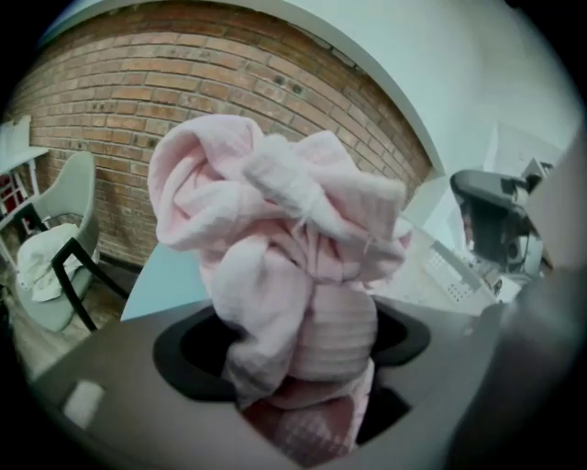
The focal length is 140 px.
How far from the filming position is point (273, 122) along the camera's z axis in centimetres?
43.0

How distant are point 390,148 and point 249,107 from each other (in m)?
0.702

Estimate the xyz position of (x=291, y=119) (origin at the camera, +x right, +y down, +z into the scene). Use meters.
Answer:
(-0.012, -0.410, 0.437)

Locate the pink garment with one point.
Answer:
[283, 239]

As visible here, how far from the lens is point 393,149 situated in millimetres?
596

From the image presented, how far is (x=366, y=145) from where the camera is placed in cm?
56.0

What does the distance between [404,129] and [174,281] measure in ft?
3.483

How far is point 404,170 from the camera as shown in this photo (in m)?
0.696

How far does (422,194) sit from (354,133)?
0.771 metres

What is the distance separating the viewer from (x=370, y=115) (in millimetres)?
473

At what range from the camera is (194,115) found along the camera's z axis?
336mm

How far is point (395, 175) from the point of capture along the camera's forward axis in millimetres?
704

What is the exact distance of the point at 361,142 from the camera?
547 millimetres

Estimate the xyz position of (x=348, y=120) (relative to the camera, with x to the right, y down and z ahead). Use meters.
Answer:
(0.227, -0.463, 0.477)
